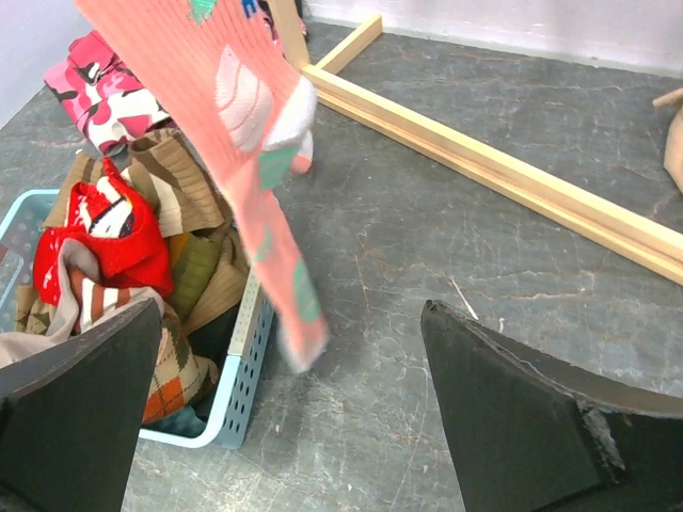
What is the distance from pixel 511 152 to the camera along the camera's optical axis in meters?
0.474

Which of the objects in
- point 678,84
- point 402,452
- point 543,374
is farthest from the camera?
point 678,84

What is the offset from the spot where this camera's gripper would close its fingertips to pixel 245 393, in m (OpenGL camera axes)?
(-0.060, -0.093, -0.216)

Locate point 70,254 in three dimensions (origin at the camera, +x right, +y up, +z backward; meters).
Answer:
(-0.217, 0.001, -0.349)

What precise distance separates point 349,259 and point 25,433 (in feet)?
1.241

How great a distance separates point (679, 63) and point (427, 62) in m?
0.247

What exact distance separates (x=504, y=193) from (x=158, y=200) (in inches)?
12.38

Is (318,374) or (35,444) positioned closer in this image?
(35,444)

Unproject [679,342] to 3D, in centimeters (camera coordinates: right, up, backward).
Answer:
(24.7, -6.4, -36.3)

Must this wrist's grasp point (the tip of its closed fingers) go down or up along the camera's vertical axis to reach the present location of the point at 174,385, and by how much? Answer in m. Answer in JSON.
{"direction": "down", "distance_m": 0.075}

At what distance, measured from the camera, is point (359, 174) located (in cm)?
49.2

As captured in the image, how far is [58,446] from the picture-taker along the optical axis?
0.080 meters

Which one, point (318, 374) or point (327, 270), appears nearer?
point (318, 374)

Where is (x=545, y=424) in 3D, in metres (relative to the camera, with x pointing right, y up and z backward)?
(0.034, -0.028, -0.081)

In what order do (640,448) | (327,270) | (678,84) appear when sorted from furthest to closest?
(678,84), (327,270), (640,448)

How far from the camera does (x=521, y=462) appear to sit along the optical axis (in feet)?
0.292

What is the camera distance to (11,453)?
66 millimetres

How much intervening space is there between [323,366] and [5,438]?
338 mm

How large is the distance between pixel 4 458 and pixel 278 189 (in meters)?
0.447

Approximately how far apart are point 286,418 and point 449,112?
35.9 centimetres

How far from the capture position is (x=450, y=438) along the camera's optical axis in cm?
12.7

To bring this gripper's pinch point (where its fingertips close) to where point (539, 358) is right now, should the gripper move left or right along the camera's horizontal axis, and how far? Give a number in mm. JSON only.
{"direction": "right", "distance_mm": 57}

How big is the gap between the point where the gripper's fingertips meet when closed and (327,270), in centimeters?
29.3

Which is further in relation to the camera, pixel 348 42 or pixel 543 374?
pixel 348 42

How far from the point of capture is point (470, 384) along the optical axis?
11.3 centimetres

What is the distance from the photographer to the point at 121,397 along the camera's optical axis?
0.110 meters

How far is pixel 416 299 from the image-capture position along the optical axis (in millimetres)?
412
